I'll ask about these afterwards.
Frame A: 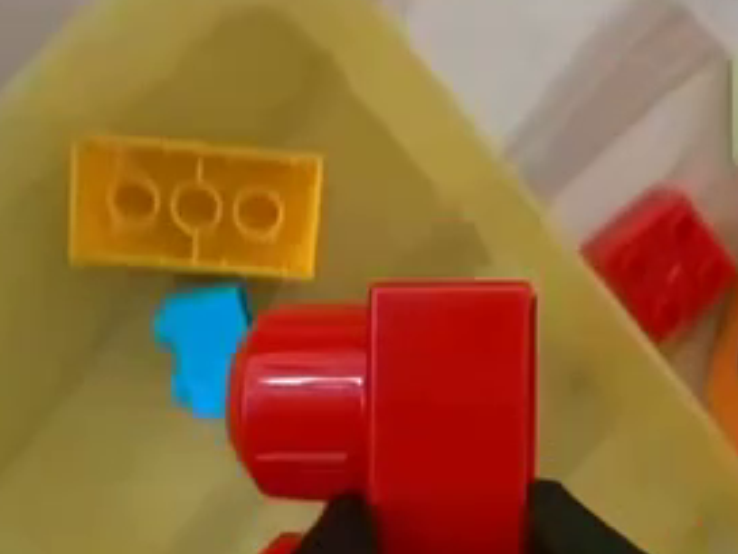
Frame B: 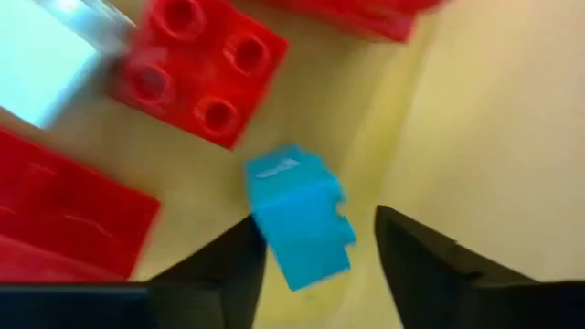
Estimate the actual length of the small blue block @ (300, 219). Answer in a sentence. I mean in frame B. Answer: It measures roughly 44 mm.
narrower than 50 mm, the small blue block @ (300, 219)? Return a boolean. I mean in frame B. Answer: true
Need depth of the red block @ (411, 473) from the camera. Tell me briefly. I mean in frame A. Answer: 101 mm or so.
